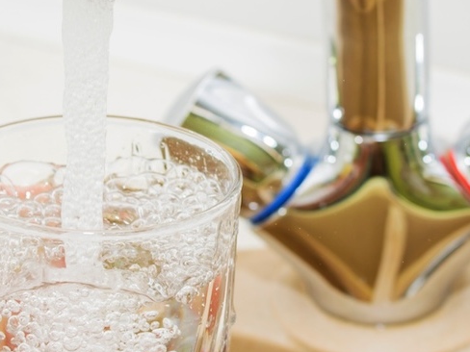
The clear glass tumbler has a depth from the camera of 0.386 m.
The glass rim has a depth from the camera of 0.370 m.
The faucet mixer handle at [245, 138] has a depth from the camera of 0.538 m.
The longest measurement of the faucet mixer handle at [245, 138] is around 0.049 m.
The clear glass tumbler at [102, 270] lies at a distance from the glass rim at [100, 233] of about 0.018 m.
